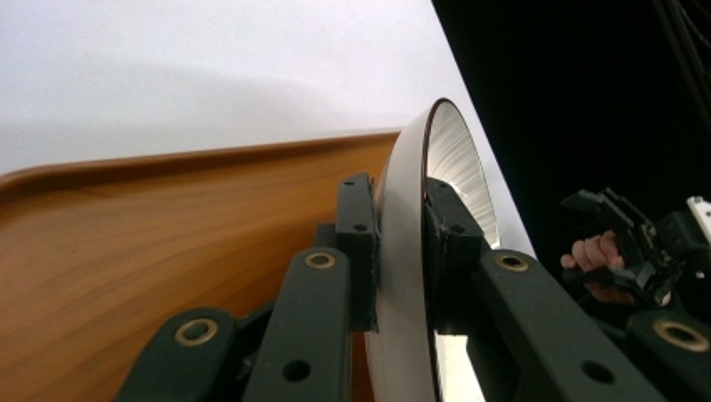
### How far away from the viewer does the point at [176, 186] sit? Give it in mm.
140

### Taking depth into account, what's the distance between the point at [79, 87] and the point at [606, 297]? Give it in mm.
485

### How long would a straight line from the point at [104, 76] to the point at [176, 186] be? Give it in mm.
49

